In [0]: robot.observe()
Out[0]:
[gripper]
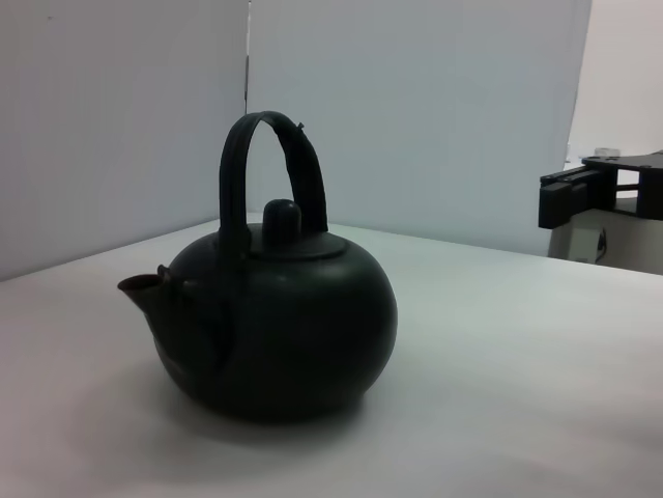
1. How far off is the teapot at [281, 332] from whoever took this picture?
29.5 cm
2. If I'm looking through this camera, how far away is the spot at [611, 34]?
245.2 cm
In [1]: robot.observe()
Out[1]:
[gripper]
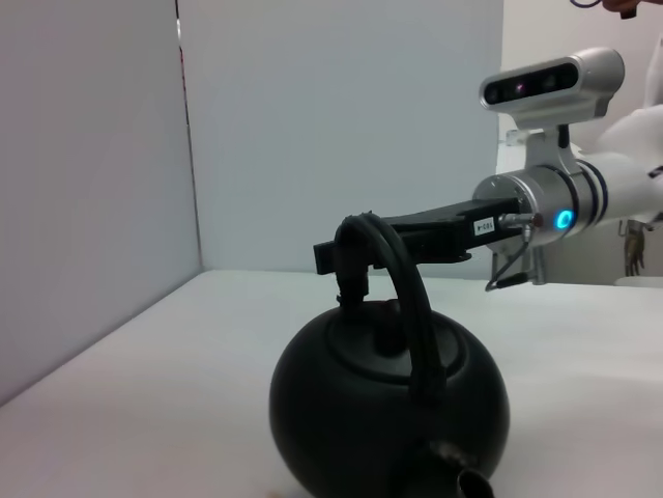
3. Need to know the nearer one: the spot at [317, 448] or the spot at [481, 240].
The spot at [317, 448]
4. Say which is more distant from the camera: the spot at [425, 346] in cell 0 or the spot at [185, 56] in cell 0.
The spot at [185, 56] in cell 0
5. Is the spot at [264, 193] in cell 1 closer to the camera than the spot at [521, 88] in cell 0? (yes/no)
No
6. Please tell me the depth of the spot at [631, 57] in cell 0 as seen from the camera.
243.3 cm
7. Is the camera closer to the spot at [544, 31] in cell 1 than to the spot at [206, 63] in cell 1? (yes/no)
No
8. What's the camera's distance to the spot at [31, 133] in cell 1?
56.4 cm
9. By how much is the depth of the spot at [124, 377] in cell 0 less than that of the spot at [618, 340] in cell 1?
23.1 cm
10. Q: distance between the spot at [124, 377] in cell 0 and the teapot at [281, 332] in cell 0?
12.7 cm
